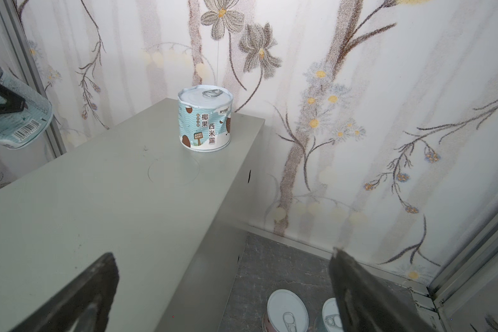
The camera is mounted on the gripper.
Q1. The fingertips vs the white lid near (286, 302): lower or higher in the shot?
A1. Higher

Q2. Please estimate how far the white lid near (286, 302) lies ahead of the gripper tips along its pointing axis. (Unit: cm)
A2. 17.6 cm

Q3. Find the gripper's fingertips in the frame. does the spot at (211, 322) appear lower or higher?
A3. Lower

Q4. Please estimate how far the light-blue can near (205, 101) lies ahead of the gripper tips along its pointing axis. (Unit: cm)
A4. 20.9 cm

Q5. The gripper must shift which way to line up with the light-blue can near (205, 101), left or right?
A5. Left

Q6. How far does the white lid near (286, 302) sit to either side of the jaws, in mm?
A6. Right 123 mm

